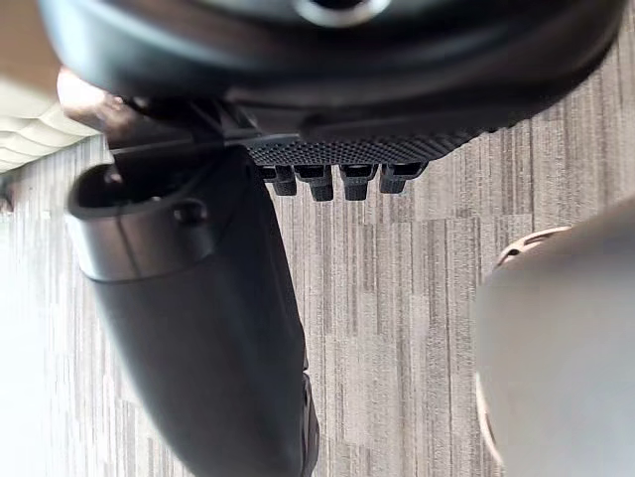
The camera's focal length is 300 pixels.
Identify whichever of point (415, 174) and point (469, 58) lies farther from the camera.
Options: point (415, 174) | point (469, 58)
point (415, 174)
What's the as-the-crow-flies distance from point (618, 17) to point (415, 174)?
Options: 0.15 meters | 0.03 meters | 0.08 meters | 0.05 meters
0.08 meters
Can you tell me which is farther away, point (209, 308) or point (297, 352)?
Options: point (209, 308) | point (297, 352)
point (297, 352)
